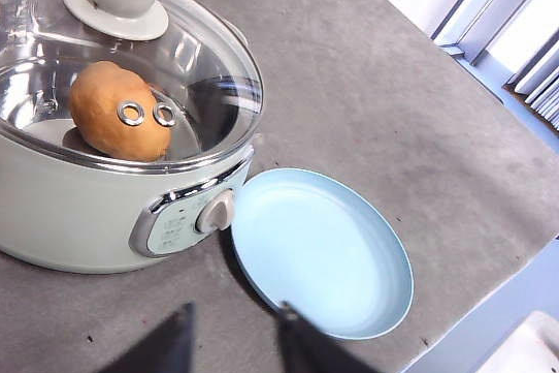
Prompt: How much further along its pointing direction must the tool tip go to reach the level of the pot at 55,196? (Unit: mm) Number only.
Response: 157

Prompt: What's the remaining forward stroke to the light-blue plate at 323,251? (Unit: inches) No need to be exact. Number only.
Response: 13

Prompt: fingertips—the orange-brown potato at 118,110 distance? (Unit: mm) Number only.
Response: 264

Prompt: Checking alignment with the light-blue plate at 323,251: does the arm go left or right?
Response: right

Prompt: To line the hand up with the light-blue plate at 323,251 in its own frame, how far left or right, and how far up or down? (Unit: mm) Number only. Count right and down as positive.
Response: [89, 124]

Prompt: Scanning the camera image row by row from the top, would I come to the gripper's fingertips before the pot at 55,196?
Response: no

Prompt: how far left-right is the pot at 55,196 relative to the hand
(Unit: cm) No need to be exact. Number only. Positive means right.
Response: -11

